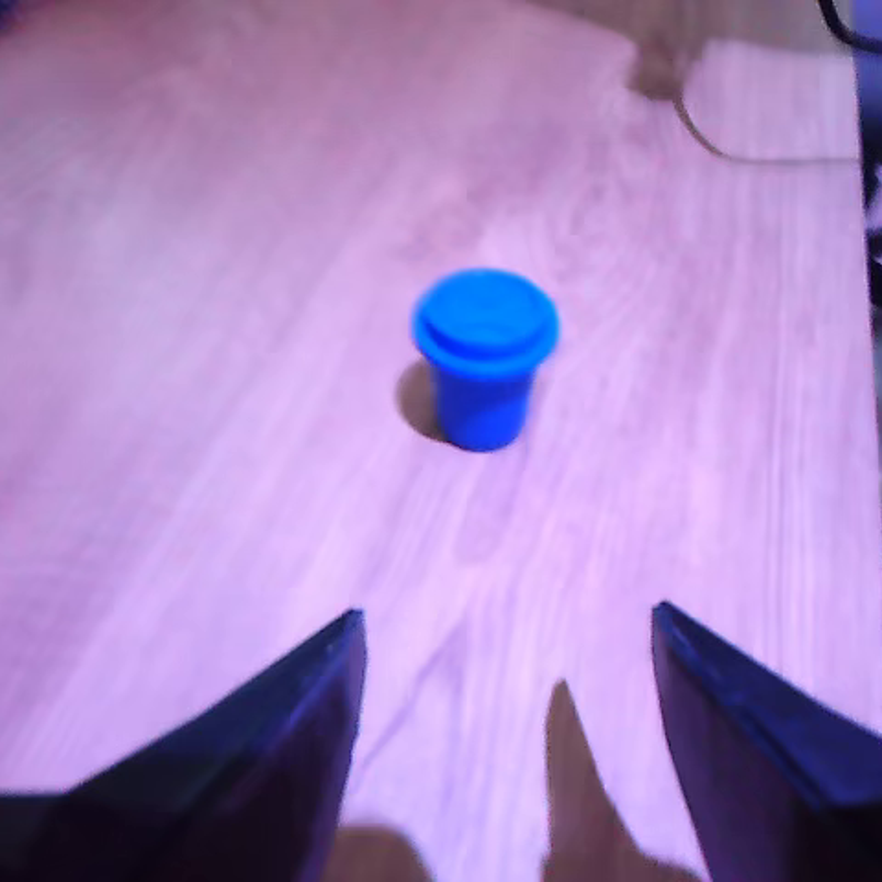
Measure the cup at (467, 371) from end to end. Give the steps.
Actual size ≈ 4.6 cm
Edges: (444, 433), (506, 271)
Apparent size = sqrt((506 - 444)^2 + (433 - 271)^2) = 173 px
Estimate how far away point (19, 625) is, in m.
0.190
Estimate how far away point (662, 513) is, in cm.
21.4
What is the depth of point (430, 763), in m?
0.171
